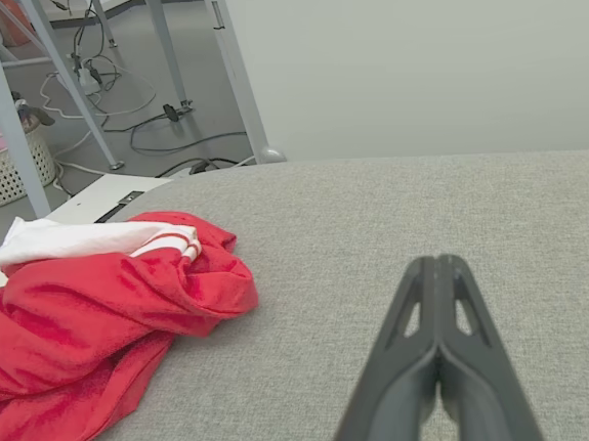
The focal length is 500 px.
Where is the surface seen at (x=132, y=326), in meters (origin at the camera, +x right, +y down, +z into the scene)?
(-0.082, 0.056, 0.286)

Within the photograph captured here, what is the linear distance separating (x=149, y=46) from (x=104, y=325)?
232.9cm

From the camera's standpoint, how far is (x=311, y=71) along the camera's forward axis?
2.254 ft

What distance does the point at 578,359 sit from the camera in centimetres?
22.8

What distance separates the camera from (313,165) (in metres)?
0.49

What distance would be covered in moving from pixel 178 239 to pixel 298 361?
0.323 feet

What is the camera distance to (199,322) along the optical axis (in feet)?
0.98

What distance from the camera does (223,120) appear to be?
1.57 meters

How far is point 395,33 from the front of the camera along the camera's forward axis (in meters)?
0.61

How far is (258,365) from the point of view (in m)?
0.29

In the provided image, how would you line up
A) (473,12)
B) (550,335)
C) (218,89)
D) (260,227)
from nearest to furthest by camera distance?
(550,335), (260,227), (473,12), (218,89)

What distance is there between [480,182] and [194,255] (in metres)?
0.23

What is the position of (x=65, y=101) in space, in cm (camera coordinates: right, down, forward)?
(-76.8, -40.7, 195.0)

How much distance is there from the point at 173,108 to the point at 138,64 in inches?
26.79

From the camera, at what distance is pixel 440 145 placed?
683mm

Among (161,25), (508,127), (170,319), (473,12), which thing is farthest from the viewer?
(161,25)

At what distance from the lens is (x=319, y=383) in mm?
266

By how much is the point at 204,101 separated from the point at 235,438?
157.1 centimetres

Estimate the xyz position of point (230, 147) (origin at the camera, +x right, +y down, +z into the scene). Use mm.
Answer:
(-159, -192, 1405)

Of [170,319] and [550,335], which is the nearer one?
[550,335]

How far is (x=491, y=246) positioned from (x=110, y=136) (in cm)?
149.9

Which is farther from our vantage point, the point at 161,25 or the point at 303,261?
the point at 161,25

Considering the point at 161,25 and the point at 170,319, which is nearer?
the point at 170,319
